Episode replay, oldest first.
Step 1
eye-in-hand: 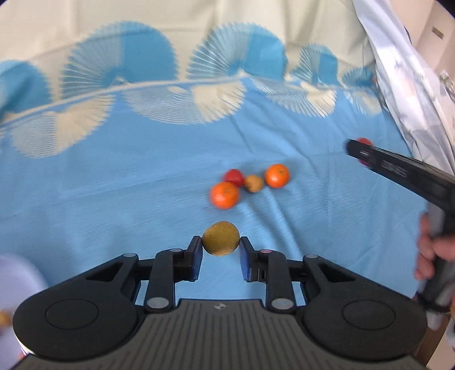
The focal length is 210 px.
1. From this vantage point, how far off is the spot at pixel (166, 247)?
251 millimetres
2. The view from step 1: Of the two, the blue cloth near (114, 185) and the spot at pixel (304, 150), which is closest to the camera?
the blue cloth near (114, 185)
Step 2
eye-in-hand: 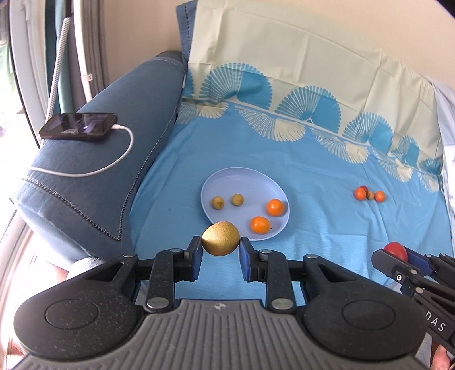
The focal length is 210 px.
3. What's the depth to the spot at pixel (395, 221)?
506 millimetres
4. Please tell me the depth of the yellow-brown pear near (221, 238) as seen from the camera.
133 millimetres
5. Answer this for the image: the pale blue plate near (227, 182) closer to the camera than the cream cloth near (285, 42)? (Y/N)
Y
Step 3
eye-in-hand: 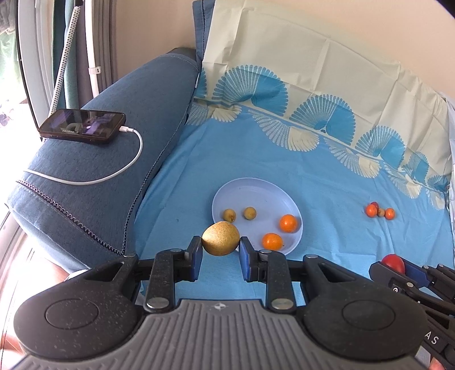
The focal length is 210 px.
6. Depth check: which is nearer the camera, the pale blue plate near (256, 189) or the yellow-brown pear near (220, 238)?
the yellow-brown pear
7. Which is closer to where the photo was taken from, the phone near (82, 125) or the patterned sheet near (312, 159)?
the phone
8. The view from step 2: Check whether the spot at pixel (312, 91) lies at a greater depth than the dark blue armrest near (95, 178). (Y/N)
Y
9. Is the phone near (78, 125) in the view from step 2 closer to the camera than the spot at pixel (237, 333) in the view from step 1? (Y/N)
N
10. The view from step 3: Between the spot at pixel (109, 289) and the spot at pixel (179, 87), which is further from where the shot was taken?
the spot at pixel (179, 87)
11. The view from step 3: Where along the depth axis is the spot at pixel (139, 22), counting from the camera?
660 millimetres
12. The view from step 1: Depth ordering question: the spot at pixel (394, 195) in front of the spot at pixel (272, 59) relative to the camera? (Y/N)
Y
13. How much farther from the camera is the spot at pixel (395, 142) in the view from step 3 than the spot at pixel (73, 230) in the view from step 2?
410 millimetres
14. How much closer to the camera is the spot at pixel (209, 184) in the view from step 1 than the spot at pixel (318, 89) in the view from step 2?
351 millimetres
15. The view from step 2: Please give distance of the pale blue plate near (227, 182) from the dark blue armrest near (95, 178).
297 millimetres
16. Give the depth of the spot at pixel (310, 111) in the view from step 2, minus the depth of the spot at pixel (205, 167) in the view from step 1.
394 millimetres
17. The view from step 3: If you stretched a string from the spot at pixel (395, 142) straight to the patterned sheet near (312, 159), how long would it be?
452 millimetres
